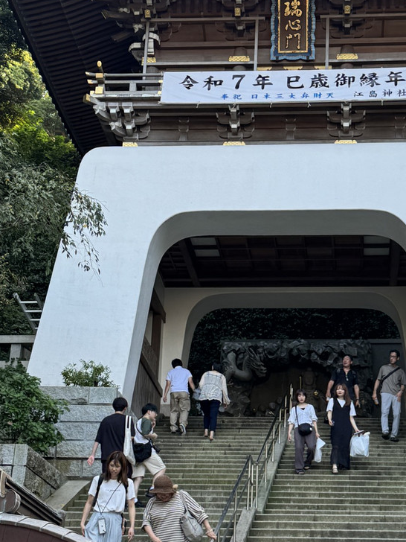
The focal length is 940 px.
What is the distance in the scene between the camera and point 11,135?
26162 millimetres

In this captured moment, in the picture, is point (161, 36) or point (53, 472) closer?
point (53, 472)

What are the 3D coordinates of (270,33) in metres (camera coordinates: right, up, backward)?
(1.23, 4.27, -17.25)

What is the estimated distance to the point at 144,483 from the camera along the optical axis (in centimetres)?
1206

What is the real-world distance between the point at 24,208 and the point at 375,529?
6.51m

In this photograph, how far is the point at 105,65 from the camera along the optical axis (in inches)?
763

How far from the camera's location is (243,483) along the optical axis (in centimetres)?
1246

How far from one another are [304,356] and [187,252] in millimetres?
4316

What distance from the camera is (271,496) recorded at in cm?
1168

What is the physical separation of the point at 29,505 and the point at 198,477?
6478 mm

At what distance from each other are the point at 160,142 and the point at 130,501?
9656 mm

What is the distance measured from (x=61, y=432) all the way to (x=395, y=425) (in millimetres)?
5267

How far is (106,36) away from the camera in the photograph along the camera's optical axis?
61.0ft

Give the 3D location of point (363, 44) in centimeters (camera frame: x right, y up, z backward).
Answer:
(290, 408, -1712)

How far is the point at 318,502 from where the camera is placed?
37.7 ft

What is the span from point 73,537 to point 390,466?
30.0ft

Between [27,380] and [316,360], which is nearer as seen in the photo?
[27,380]

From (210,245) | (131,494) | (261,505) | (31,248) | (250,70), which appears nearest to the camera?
(131,494)

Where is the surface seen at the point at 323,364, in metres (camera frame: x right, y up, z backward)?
(2.88, -2.22, -22.11)

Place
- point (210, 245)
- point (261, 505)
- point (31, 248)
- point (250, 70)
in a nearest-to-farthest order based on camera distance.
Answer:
1. point (261, 505)
2. point (31, 248)
3. point (250, 70)
4. point (210, 245)

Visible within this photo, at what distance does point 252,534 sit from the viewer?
408 inches

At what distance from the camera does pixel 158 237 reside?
16.0 m
